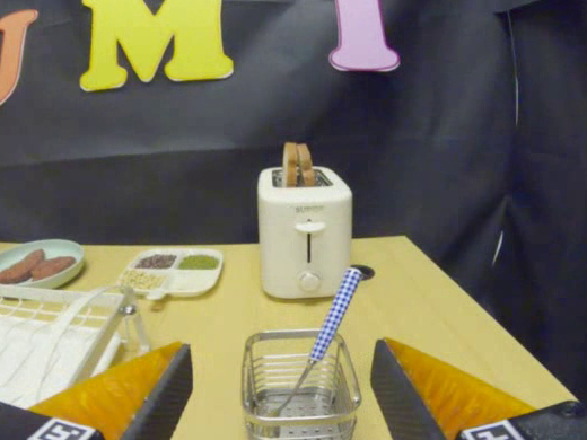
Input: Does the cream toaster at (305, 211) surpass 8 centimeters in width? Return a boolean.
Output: true
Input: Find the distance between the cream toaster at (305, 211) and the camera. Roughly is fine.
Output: 45 centimeters
